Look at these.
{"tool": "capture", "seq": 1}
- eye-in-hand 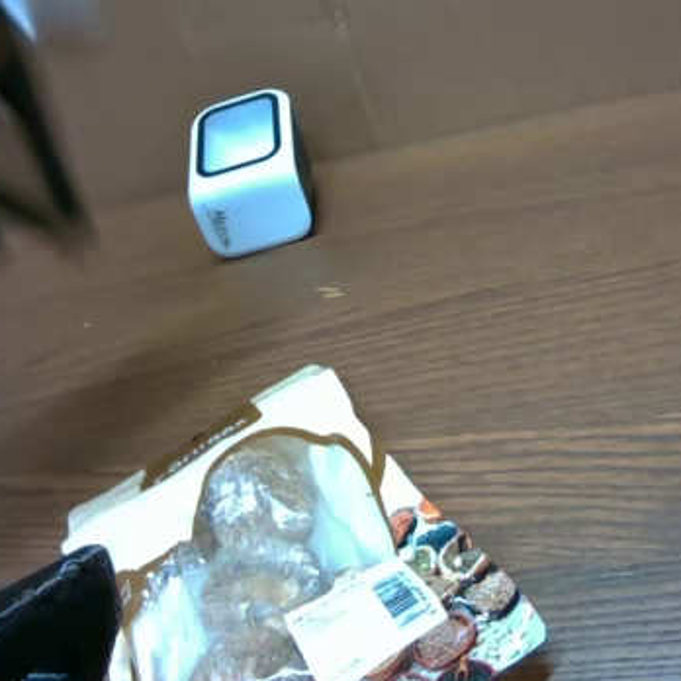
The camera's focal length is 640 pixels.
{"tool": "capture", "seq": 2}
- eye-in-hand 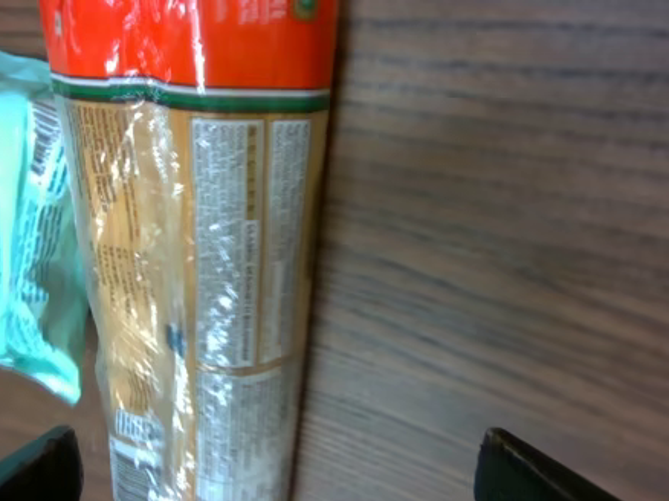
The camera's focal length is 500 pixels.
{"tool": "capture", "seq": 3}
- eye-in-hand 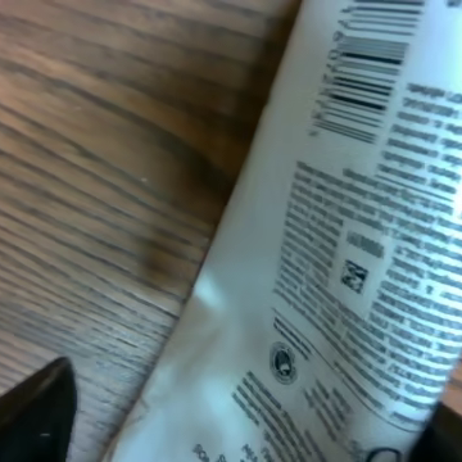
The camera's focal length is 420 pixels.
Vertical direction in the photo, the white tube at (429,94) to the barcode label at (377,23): up.
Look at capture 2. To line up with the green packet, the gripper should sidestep left.
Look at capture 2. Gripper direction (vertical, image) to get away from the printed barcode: down.
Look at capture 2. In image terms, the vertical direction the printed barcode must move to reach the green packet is down.
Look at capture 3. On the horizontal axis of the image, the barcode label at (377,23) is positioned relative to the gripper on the right.
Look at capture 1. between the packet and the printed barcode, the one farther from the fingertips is the packet.
